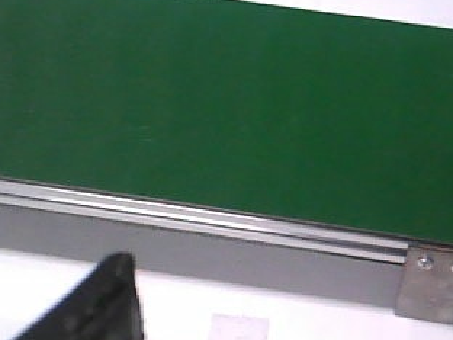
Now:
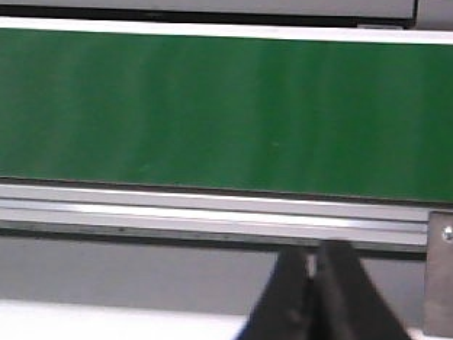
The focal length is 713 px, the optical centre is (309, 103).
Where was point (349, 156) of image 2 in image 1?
[342, 174]
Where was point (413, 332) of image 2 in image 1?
[385, 312]
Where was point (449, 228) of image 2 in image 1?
[424, 259]
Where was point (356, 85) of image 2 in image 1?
[355, 77]
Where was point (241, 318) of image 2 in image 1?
[239, 288]
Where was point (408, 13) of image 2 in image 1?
out of view
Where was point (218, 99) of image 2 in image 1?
[223, 88]
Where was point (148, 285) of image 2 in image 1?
[158, 248]
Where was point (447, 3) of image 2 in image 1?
out of view
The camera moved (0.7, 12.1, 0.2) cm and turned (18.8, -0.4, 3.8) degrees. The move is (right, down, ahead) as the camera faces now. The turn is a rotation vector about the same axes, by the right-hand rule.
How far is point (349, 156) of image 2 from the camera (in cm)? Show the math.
Match in image 1: (342, 174)
Lens distortion: small
Corrected for the turn = (342, 174) rotated by (-18.8, 0.4, -3.8) degrees = (364, 425)
Disparity in y = 425 - 156 = 269 px
Pixels from centre = 425 - 103 = 322 px
Depth = (focal length * move down - pixels from centre * move ahead) / disparity = (713 * 12.1 - 322 * 0.2) / 269 = (8627.3 - 64.4) / 269 = 8562.9 / 269 = 31.8 cm
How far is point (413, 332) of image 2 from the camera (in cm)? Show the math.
Match in image 1: (385, 312)
Lens distortion: small
Corrected for the turn = (385, 312) rotated by (-18.8, 0.4, -3.8) degrees = (428, 598)
Disparity in y = 598 - 332 = 266 px
Pixels from centre = 598 - 103 = 495 px
Depth = (focal length * move down - pixels from centre * move ahead) / disparity = (713 * 12.1 - 495 * 0.2) / 266 = (8627.3 - 99) / 266 = 8528.3 / 266 = 32.1 cm
